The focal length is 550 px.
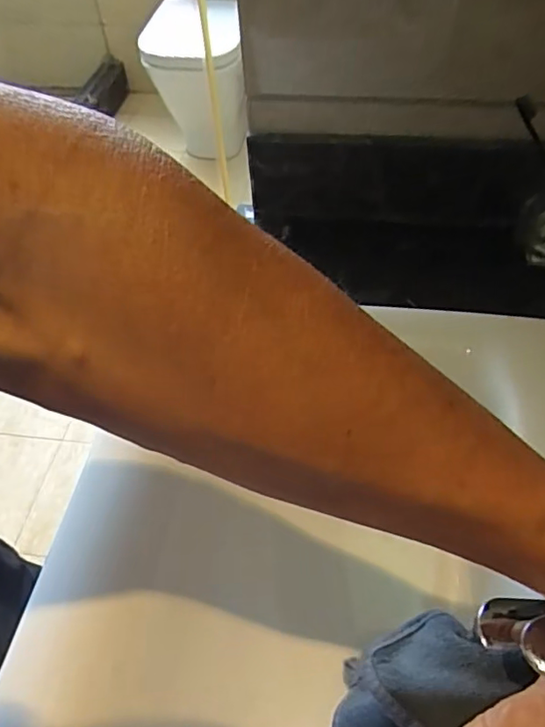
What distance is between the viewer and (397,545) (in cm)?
44.9

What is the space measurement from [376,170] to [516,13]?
203 mm

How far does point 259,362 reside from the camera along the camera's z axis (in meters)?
0.138

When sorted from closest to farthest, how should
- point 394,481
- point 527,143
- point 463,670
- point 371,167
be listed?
point 394,481, point 463,670, point 527,143, point 371,167

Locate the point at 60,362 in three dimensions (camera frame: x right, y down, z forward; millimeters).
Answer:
(-52, 0, 138)

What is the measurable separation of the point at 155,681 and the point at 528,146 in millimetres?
623

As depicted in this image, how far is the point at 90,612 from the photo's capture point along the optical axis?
33.4 cm

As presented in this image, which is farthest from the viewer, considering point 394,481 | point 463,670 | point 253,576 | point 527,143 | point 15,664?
point 527,143

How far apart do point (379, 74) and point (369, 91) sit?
0.020 meters

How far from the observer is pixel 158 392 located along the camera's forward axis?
0.140 meters

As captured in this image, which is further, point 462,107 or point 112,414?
point 462,107

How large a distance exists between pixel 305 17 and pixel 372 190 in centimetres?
21.3

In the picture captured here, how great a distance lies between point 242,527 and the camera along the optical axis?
0.450m

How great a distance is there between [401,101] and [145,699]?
24.33 inches

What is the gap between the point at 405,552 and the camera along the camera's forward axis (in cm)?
44.6

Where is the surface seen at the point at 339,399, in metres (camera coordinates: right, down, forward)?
(0.018, 0.010, 0.144)

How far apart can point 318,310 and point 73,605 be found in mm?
283

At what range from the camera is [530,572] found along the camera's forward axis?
169 mm

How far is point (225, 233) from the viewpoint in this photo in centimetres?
13.8

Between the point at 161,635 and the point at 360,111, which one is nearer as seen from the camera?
the point at 161,635

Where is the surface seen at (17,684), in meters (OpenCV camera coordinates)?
(-0.145, 0.183, 0.309)

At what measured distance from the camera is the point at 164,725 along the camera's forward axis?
32.5 centimetres
